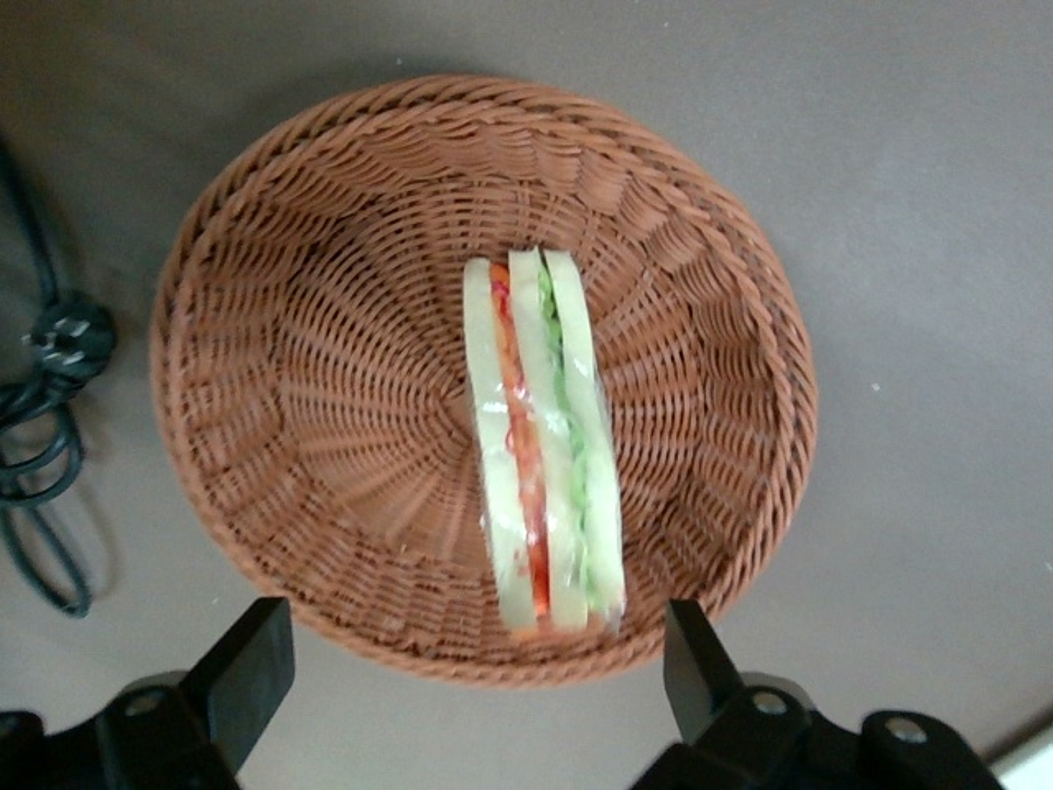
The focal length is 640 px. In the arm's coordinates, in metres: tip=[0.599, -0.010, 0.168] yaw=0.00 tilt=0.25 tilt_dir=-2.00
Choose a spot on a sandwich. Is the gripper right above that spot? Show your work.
Sandwich: pixel (540, 446)
Spot straight below the gripper: (518, 463)
Error right in the picture: about 0.007 m
Error up in the picture: about 0.005 m
Picture right, in the arm's axes = (cos(yaw), sin(yaw)) = (cos(0.00), sin(0.00)) = (1.000, 0.000)
Picture up, in the arm's axes = (-sin(yaw), cos(yaw)) = (0.000, 1.000)
Move = error right * picture right + error up * picture up = 0.007 * (1.000, 0.000) + 0.005 * (0.000, 1.000) = (0.007, 0.005) m
New position = tip + move = (0.599, -0.010) + (0.007, 0.005) = (0.606, -0.005) m
Distance to move = sqrt(0.007^2 + 0.005^2) = 0.009 m
Lined up (within 0.02 m)? 0.009 < 0.02, so yes
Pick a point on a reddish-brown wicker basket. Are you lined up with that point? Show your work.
Reddish-brown wicker basket: pixel (296, 346)
Spot straight below the gripper: (518, 463)
Error right in the picture: about -0.120 m
Error up in the picture: about 0.017 m
Picture right, in the arm's axes = (cos(yaw), sin(yaw)) = (cos(0.00), sin(0.00)) = (1.000, 0.000)
Picture up, in the arm's axes = (-sin(yaw), cos(yaw)) = (0.000, 1.000)
Move = error right * picture right + error up * picture up = -0.120 * (1.000, 0.000) + 0.017 * (0.000, 1.000) = (-0.120, 0.017) m
New position = tip + move = (0.599, -0.010) + (-0.120, 0.017) = (0.479, 0.007) m
Distance to move = sqrt((-0.120)^2 + 0.017^2) = 0.121 m
Lined up (within 0.02 m)? 0.121 >= 0.02, so no
